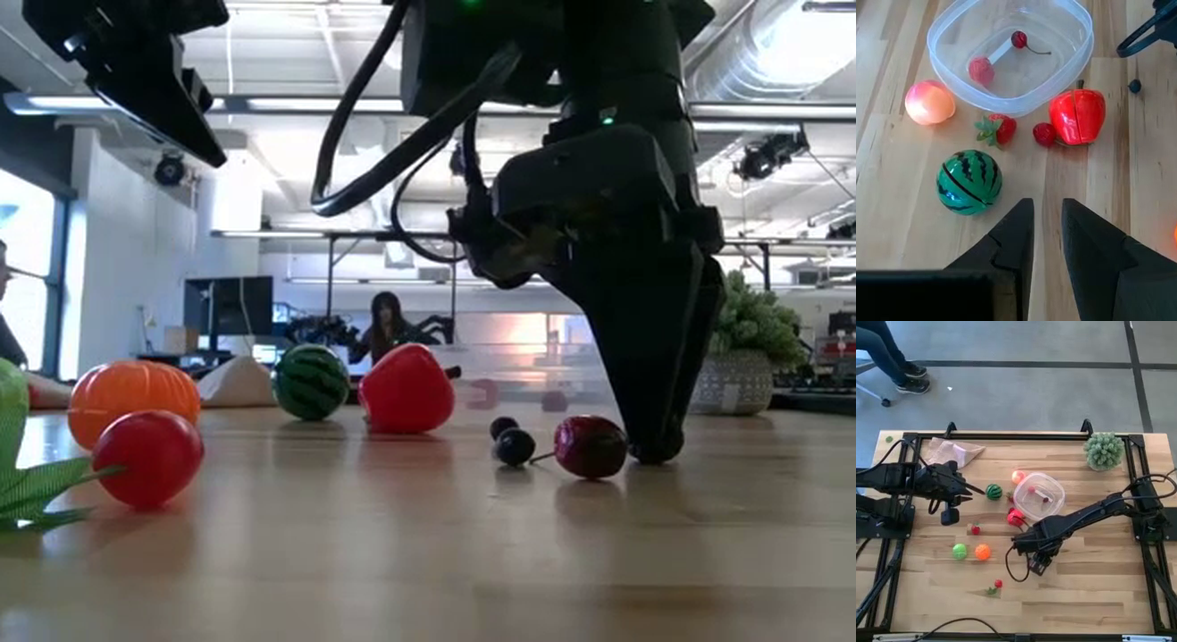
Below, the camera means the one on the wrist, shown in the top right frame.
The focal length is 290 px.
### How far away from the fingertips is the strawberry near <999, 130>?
about 0.207 m

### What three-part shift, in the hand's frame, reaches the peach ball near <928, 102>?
0.116 m left, 0.011 m up and 0.216 m forward

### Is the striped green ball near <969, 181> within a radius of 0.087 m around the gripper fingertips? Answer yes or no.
no

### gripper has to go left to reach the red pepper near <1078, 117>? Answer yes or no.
no

